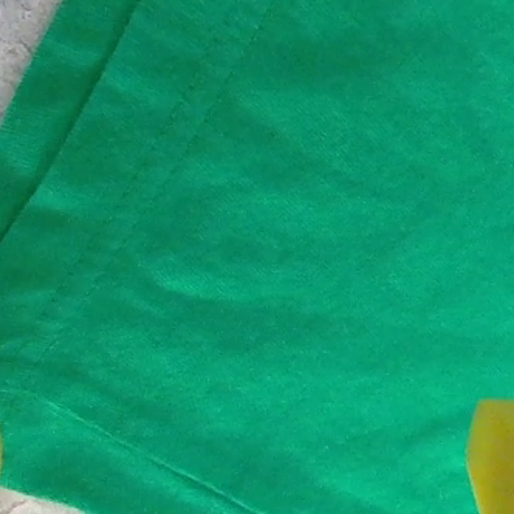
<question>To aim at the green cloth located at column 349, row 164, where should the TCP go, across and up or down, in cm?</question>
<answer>2.3 cm to the right and 2.7 cm up.</answer>
